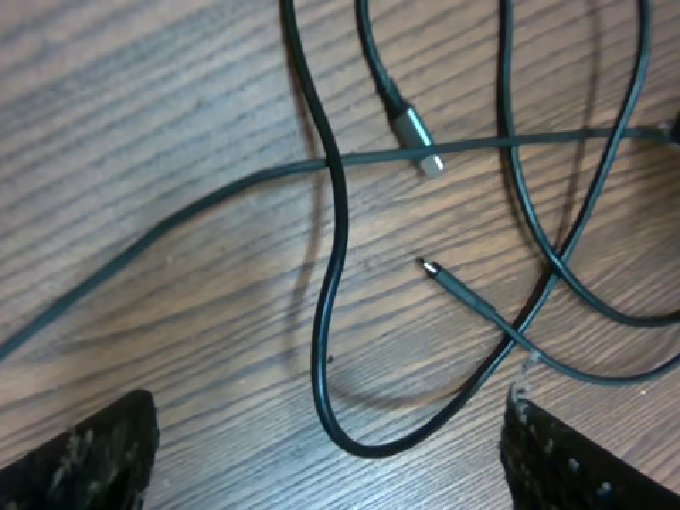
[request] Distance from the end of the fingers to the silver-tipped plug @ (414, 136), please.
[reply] 13.4 cm
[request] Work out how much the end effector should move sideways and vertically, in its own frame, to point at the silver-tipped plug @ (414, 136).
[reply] right: 3.4 cm / up: 3.2 cm
